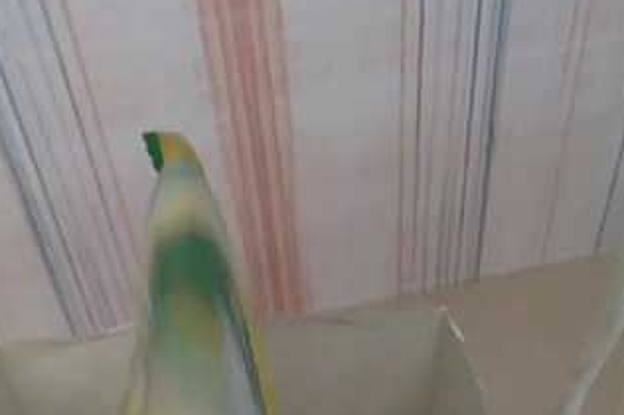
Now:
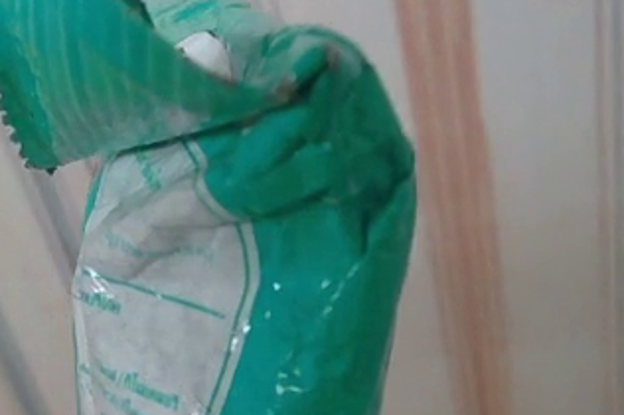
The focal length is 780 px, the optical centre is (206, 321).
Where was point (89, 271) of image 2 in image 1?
moved
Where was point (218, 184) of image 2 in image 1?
moved
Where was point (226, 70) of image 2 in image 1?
moved
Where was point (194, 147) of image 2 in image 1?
moved
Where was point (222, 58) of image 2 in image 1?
moved
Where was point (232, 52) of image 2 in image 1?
moved
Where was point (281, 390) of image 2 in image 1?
moved
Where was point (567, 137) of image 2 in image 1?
out of view
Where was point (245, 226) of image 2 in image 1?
moved
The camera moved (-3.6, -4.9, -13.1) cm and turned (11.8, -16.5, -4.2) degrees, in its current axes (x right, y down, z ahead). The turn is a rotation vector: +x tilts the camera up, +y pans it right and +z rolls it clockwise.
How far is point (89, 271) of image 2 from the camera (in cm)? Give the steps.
Match in image 1: it moved, so can't triangulate
Depth by eye: about 6.7 cm
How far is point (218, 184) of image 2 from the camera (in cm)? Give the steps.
Match in image 1: it moved, so can't triangulate
Depth by eye: about 5.5 cm
